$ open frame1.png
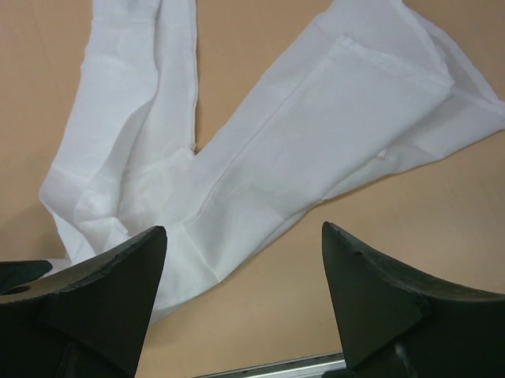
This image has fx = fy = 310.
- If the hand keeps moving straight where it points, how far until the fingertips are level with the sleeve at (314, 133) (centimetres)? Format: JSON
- {"answer_cm": 17.8}
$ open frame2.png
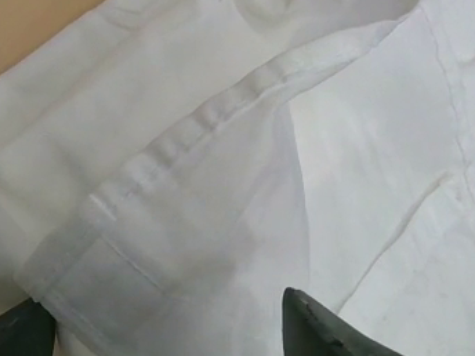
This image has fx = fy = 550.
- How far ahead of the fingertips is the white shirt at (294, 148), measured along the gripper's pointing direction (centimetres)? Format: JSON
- {"answer_cm": 7.4}
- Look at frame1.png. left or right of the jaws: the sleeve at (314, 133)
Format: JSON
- {"answer": "right"}
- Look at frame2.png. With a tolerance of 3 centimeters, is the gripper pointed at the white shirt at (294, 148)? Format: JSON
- {"answer": false}
